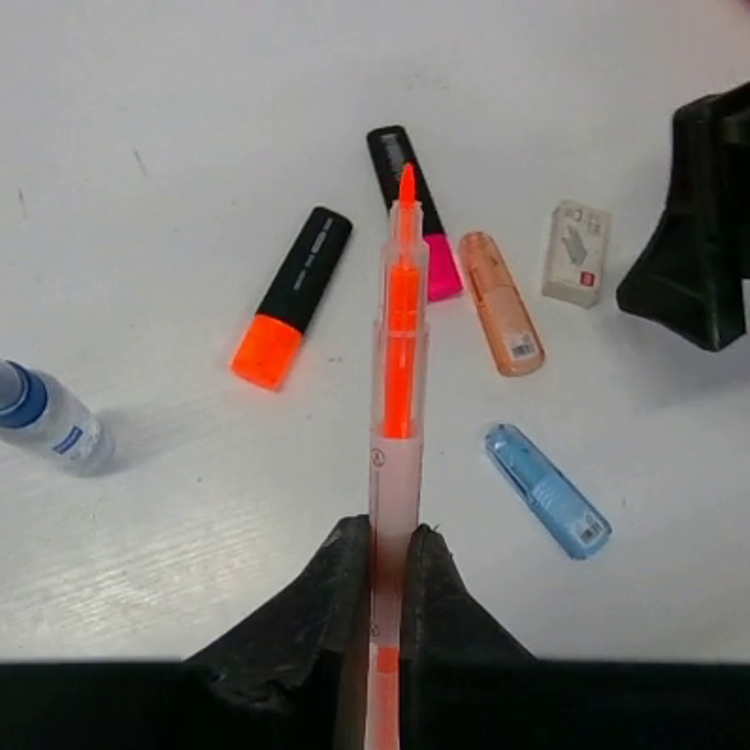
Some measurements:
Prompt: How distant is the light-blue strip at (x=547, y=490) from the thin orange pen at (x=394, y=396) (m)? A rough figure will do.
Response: 0.27

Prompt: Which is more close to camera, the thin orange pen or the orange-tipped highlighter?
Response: thin orange pen

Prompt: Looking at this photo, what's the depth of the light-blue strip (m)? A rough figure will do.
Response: 0.39

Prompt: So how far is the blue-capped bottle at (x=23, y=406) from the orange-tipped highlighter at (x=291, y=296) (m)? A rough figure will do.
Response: 0.15

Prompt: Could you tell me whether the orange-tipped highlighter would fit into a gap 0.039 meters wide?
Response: yes

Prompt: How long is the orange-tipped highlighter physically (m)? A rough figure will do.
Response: 0.10

